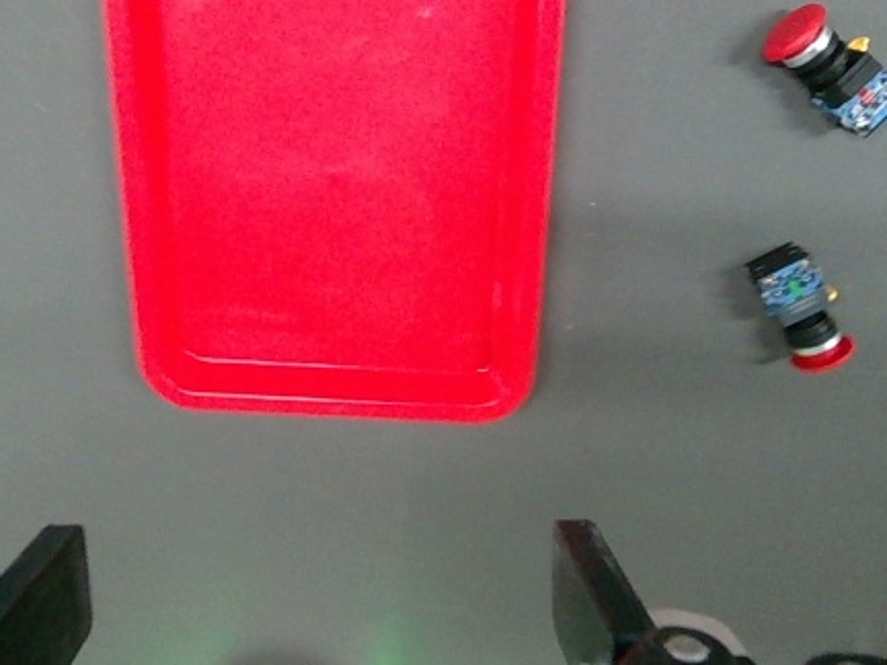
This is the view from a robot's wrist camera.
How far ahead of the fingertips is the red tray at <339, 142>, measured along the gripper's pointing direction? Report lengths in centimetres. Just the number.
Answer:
35.2
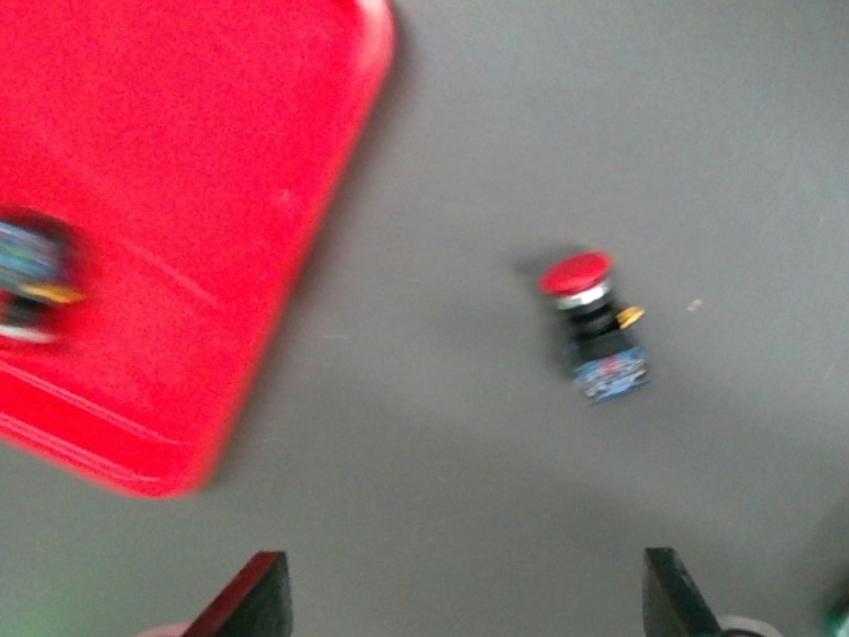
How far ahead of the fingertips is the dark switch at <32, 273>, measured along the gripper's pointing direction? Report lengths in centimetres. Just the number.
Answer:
16.8
